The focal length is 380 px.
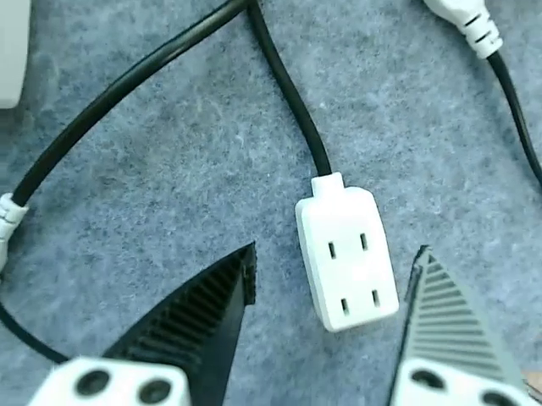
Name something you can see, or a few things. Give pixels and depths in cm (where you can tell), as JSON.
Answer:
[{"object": "white outlet socket", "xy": [347, 263], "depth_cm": 14.4}, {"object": "white plug", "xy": [461, 17], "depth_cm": 14.3}, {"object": "black cord", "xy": [288, 94]}]

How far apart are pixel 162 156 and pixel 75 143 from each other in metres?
0.030

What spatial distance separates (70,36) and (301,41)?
83mm

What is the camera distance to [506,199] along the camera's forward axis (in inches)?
6.59

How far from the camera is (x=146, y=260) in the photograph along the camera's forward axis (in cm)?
15.4

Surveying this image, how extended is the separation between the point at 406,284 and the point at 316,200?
6.0cm

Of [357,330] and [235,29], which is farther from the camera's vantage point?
[357,330]

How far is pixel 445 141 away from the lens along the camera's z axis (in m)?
0.159

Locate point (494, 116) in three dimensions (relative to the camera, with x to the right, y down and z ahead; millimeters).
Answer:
(93, -36, 160)

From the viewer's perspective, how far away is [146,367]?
76 mm

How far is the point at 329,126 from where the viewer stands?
15.3 centimetres

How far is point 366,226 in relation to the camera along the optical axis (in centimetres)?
14.4

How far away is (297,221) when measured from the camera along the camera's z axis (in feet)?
0.504

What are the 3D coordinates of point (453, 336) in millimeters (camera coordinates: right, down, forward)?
(41, 30, 85)

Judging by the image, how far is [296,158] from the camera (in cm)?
15.3

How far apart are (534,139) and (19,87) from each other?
0.201m

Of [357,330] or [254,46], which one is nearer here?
[254,46]
